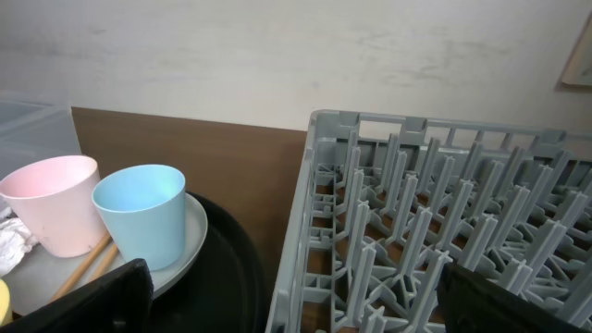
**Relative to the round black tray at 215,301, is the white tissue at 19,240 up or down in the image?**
up

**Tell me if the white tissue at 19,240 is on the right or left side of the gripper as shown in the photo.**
left

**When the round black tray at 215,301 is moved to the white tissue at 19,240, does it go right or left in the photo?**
left

